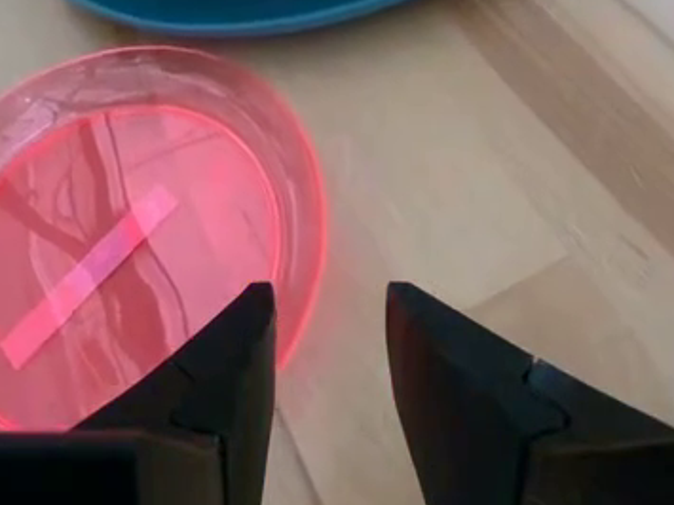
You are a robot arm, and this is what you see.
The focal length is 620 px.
For the TCP to aim directly at the blue plate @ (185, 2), the required in-plane correction is 2 inches left and 2 inches up.
Measured along the approach axis, the fingertips are short of the blue plate by 6 inches.
